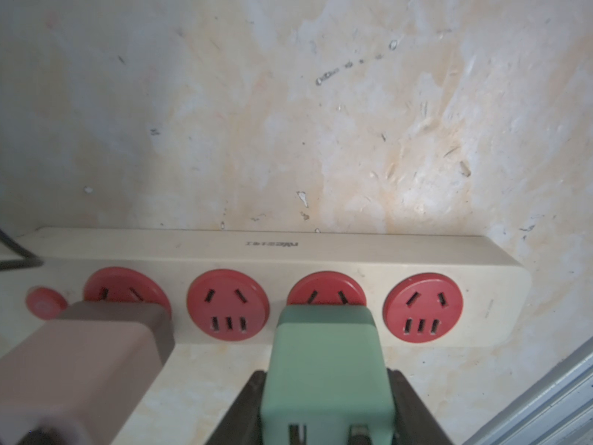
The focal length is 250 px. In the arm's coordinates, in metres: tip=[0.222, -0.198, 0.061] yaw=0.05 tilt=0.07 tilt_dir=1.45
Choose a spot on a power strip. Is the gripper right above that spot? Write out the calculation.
Power strip: at (339, 254)
Where the gripper would land: (318, 290)
Gap right in the image ≈ 0.010 m
Gap up in the image ≈ 0.034 m
Image right, in the arm's axes = (cos(yaw), sin(yaw)) = (cos(0.05), sin(0.05)) = (0.999, 0.050)
Image up, in the arm's axes = (-sin(yaw), cos(yaw)) = (-0.050, 0.999)
Move = gap right * image right + gap up * image up = 0.010 * (0.999, 0.050) + 0.034 * (-0.050, 0.999) = (0.008, 0.034) m
Goal = tip + move = (0.222, -0.198) + (0.008, 0.034) = (0.230, -0.164) m
Length of the move = sqrt(0.008^2 + 0.034^2) = 0.035 m
Lined up (within 0.02 m)? 0.035 >= 0.02, so no
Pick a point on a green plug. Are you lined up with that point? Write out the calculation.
Green plug: at (326, 358)
Where the gripper would land: (318, 290)
Gap right in the image ≈ 0.003 m
Gap up in the image ≈ 0.016 m (measured in the arm's xy plane; from this camera angle, the point appears below the landing spot)
Image right, in the arm's axes = (cos(yaw), sin(yaw)) = (cos(0.05), sin(0.05)) = (0.999, 0.050)
Image up, in the arm's axes = (-sin(yaw), cos(yaw)) = (-0.050, 0.999)
Move = gap right * image right + gap up * image up = 0.003 * (0.999, 0.050) + 0.016 * (-0.050, 0.999) = (0.002, 0.016) m
Goal = tip + move = (0.222, -0.198) + (0.002, 0.016) = (0.224, -0.182) m
Length of the move = sqrt(0.002^2 + 0.016^2) = 0.016 m
Lined up (within 0.02 m)? 0.016 < 0.02, so yes
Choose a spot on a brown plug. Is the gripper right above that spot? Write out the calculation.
Brown plug: at (82, 354)
Where the gripper would land: (318, 290)
Gap right in the image ≈ -0.082 m
Gap up in the image ≈ 0.016 m (measured in the arm's xy plane; from this camera angle, the point appears below the landing spot)
Image right, in the arm's axes = (cos(yaw), sin(yaw)) = (cos(0.05), sin(0.05)) = (0.999, 0.050)
Image up, in the arm's axes = (-sin(yaw), cos(yaw)) = (-0.050, 0.999)
Move = gap right * image right + gap up * image up = -0.082 * (0.999, 0.050) + 0.016 * (-0.050, 0.999) = (-0.083, 0.012) m
Goal = tip + move = (0.222, -0.198) + (-0.083, 0.012) = (0.139, -0.186) m
Length of the move = sqrt((-0.083)^2 + 0.012^2) = 0.084 m
Lined up (within 0.02 m)? 0.084 >= 0.02, so no
